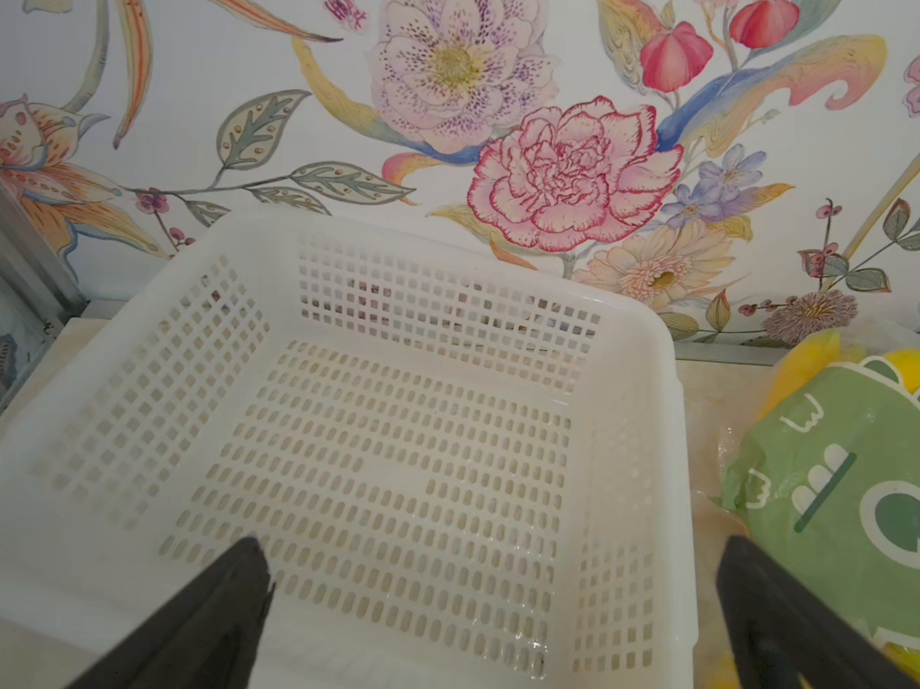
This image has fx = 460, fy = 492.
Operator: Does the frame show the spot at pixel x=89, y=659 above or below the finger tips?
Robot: Below
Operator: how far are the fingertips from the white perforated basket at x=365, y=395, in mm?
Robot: Roughly 305 mm
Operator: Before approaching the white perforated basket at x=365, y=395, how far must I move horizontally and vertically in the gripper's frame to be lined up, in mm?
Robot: 106 mm to the left; 147 mm down
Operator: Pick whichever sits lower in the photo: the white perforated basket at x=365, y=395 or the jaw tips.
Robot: The jaw tips
